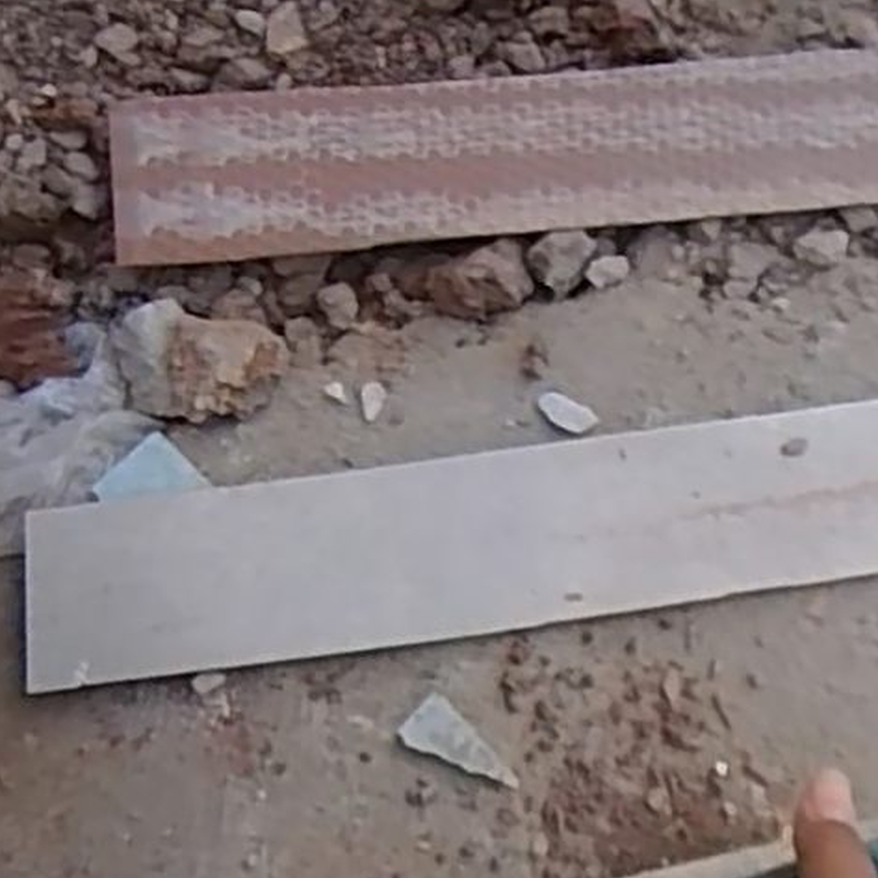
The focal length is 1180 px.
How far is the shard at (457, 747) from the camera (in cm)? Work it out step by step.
Endpoints: (427, 696), (515, 789)
Actual size ≈ 6.4 cm
Size in pixels = √((515 - 427)² + (789 - 696)²) = 128 px
Depth = focal length × actual size / size in pixels = 1180 × 6.4 / 128 = 59.0 cm
